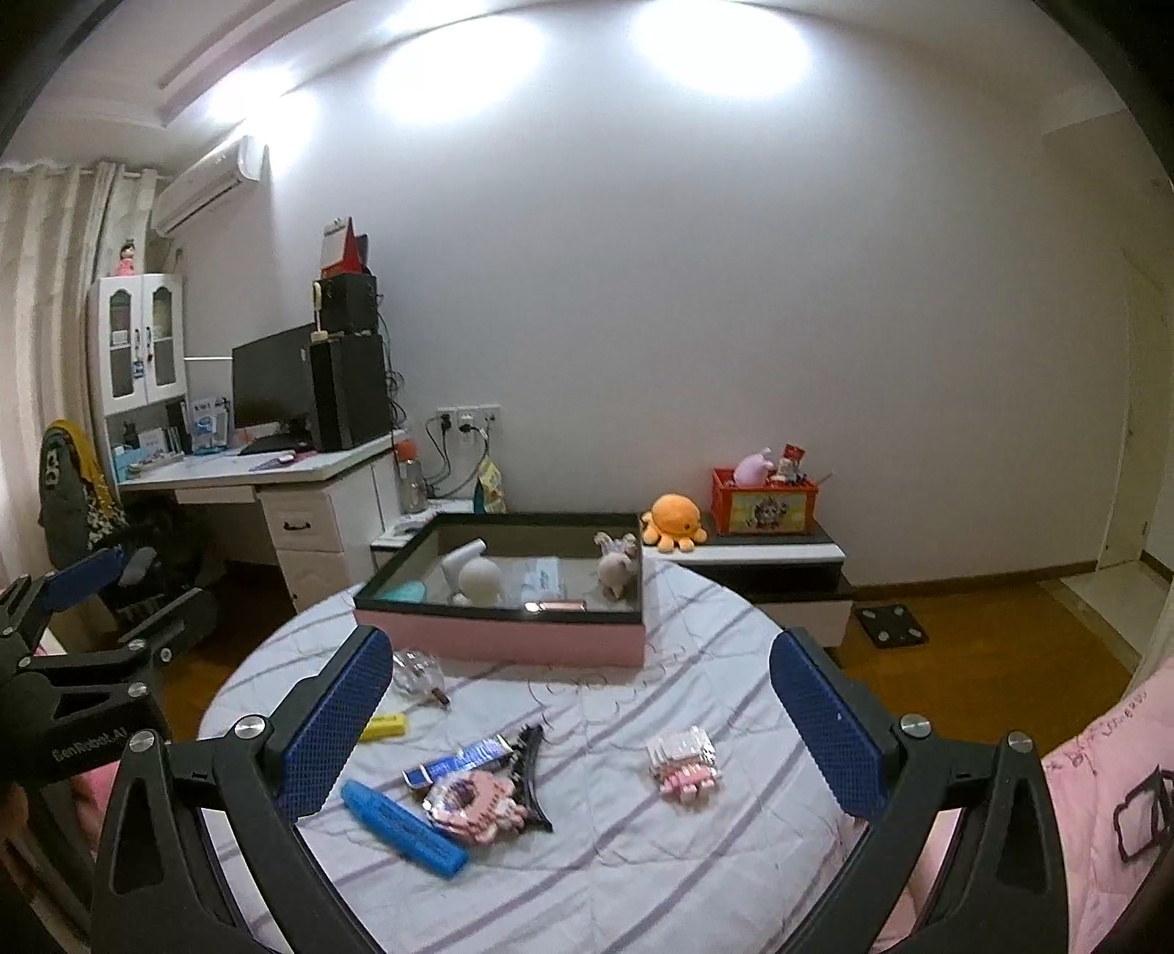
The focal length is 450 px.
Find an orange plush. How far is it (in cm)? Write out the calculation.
Position in the image: (674, 518)
Edge pixels: (672, 494), (675, 546)
Apparent size = √((675 − 672)² + (546 − 494)²) = 52 px
Actual size ≈ 14.9 cm
Depth = focal length × actual size / apparent size = 450 × 14.9 / 52 = 128.9 cm
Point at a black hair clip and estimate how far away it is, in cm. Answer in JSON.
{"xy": [523, 766], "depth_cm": 26.3}
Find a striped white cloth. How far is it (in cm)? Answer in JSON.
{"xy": [633, 869], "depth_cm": 18.9}
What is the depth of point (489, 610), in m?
0.37
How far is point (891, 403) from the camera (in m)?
1.32
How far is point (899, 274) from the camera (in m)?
1.16
